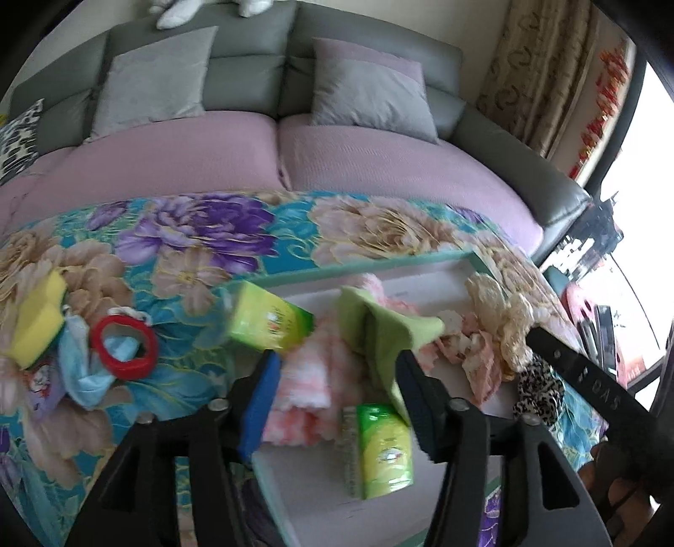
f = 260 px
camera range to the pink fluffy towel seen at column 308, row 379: 135 mm
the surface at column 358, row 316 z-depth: 168 mm
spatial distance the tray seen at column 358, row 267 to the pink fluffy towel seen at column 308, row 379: 132 mm
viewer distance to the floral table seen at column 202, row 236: 263 mm
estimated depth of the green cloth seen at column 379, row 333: 154 mm
